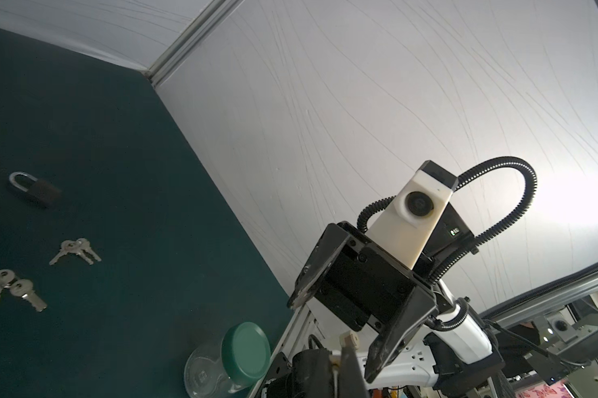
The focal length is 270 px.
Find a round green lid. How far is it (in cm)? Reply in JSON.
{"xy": [246, 353], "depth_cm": 40.0}
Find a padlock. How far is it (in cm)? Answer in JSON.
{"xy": [42, 190], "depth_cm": 37.2}
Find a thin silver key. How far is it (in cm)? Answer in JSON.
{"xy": [82, 241], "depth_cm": 39.0}
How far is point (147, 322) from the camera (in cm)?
41.5
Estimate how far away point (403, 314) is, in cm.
18.9
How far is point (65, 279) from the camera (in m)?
0.355
